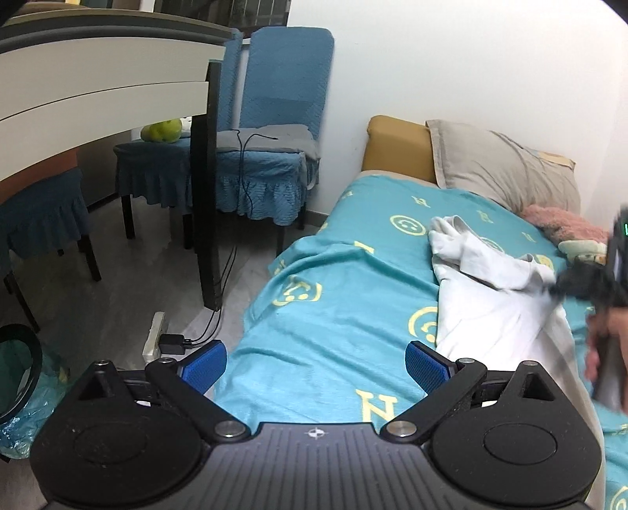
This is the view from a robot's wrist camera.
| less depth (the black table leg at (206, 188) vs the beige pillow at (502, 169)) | the black table leg |
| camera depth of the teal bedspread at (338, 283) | 0.39 m |
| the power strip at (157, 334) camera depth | 0.67 m |
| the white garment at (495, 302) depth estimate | 0.35 m |
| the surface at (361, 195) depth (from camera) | 0.69 m |
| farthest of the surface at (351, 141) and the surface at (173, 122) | the surface at (351, 141) |
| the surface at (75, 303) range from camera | 0.73 m |
